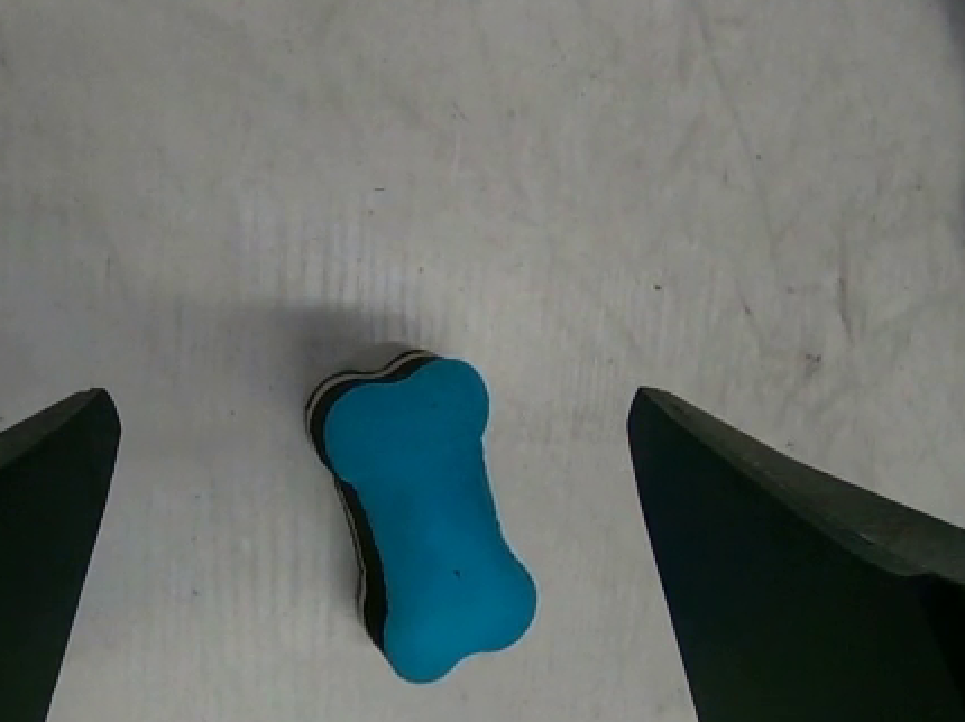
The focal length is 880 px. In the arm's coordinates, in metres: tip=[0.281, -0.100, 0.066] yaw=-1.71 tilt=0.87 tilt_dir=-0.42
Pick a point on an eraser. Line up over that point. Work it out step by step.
Eraser: at (425, 521)
Going straight down, the gripper lands at: (295, 366)
Gap right in the image ≈ 0.026 m
Gap up in the image ≈ -0.034 m
Image right, in the arm's axes = (cos(yaw), sin(yaw)) = (cos(-1.71), sin(-1.71)) = (-0.139, -0.990)
Image up, in the arm's axes = (-sin(yaw), cos(yaw)) = (0.990, -0.139)
Move = gap right × image right + gap up × image up = 0.026 × (-0.139, -0.990) + (-0.034) × (0.990, -0.139) = (-0.037, -0.021) m
New position = tip + move = (0.281, -0.100) + (-0.037, -0.021) = (0.244, -0.121) m
Length of the move = √((-0.037)² + (-0.021)²) = 0.043 m
Lined up before the move (within 0.02 m)? 0.043 ≥ 0.02, so no
